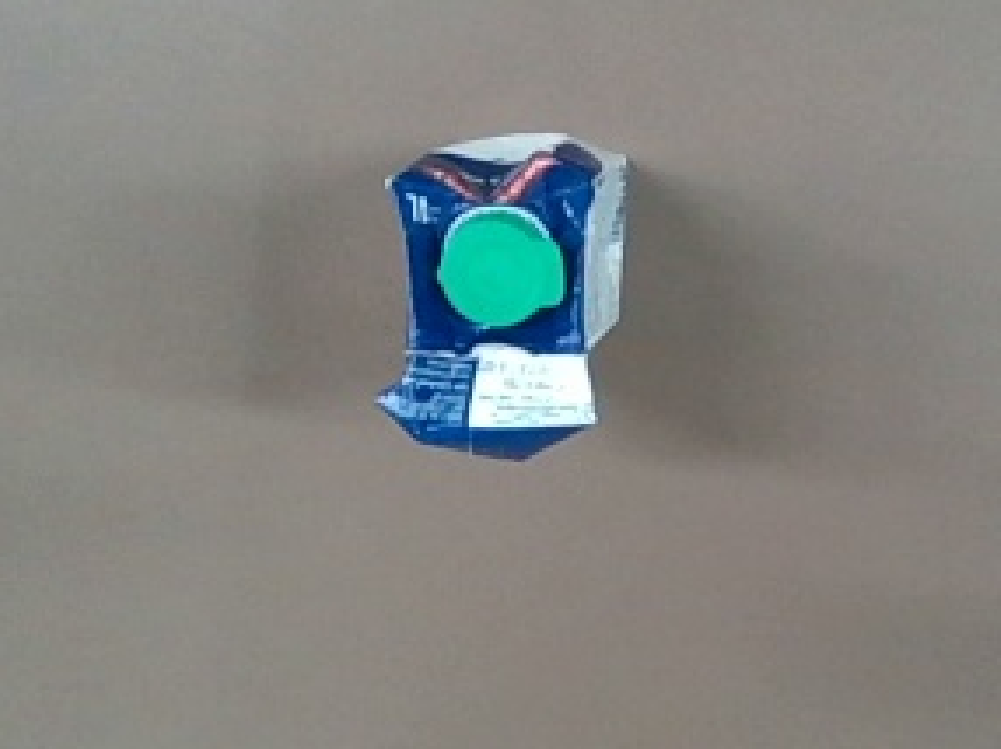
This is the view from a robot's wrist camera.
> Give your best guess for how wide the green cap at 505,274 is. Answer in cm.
3 cm
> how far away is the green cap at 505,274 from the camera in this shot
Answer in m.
0.38 m
